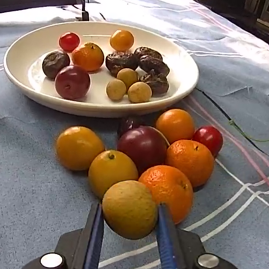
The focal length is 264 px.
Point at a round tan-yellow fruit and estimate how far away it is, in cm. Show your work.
Pixel: (130, 210)
Opposite edges: (116, 183), (144, 237)
Span in the image = √((144 - 116)² + (237 - 183)²) = 61 px
Real span ≈ 2.7 cm
Distance from the camera = focal length × real span / span in the image = 264 × 2.7 / 61 = 11.7 cm
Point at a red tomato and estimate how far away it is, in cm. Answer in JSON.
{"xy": [145, 154], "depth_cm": 20.9}
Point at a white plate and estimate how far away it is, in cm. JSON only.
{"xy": [29, 75], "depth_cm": 31.5}
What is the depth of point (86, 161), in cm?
20.6
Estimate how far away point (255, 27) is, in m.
1.111
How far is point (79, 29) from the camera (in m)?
0.408
